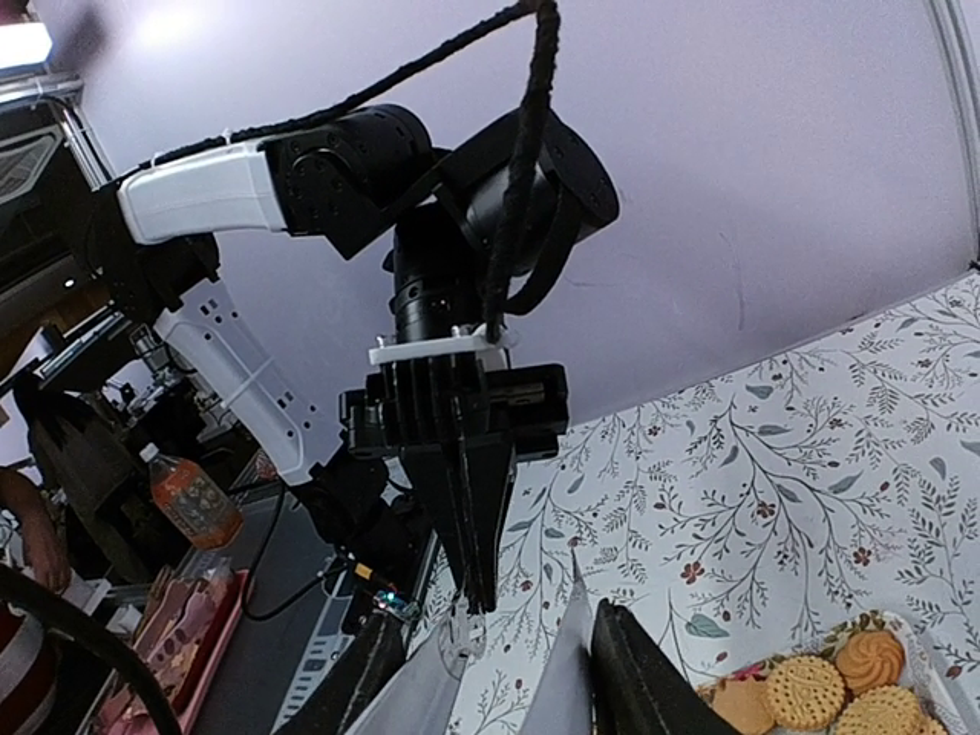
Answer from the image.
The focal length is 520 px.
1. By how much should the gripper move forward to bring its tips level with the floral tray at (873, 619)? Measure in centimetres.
7.6 cm.
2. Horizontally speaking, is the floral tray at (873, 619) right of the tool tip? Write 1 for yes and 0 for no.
1
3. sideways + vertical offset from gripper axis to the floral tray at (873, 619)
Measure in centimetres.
Right 22.4 cm, down 14.4 cm.
